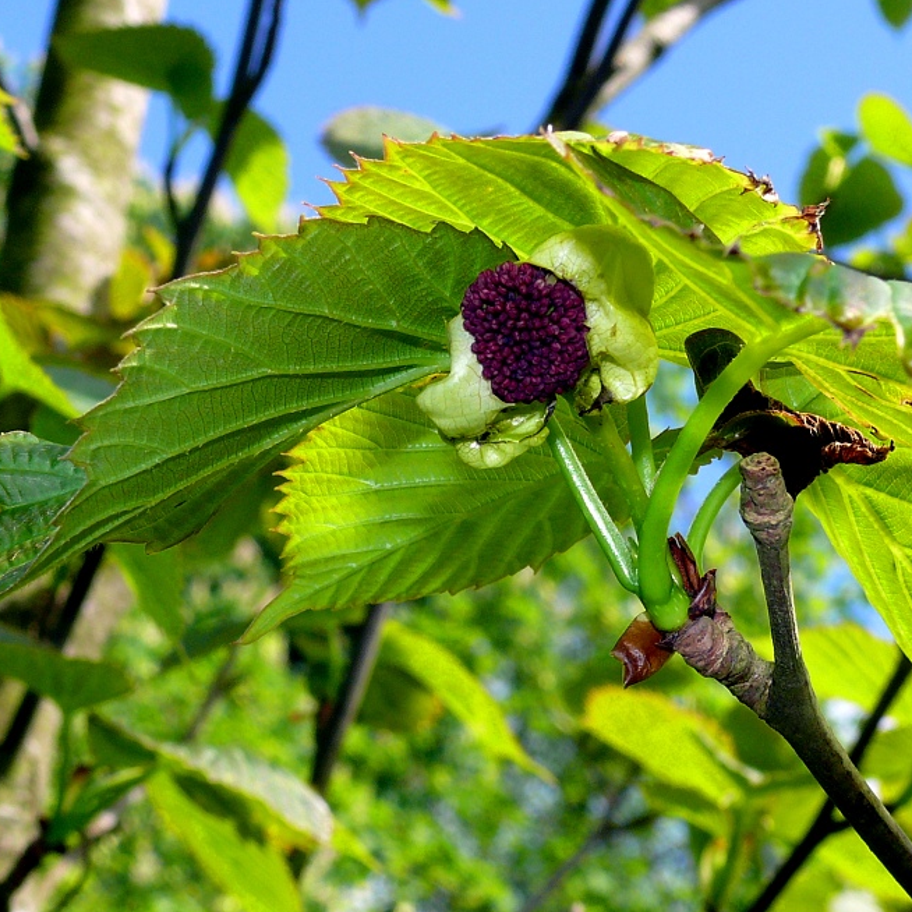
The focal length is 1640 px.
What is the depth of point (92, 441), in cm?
20.9
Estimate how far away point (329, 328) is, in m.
0.219
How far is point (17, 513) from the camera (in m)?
0.220
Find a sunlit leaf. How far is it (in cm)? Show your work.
Location: (416, 511)
Endpoints: (279, 527), (617, 485)
Apparent span = sqrt((617 - 279)^2 + (527 - 485)^2) = 341 px
Real span: about 5.3 cm
Distance = focal length * real span / apparent span = 1640 * 5.3 / 341 = 25.5 cm
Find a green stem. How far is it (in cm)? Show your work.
Location: (677, 474)
Endpoints: (646, 608), (752, 343)
Apparent span = sqrt((752 - 646)^2 + (608 - 343)^2) = 285 px
Real span: about 3.6 cm
Distance = focal length * real span / apparent span = 1640 * 3.6 / 285 = 20.7 cm
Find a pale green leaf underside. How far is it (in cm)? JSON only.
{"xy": [233, 388], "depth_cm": 21.9}
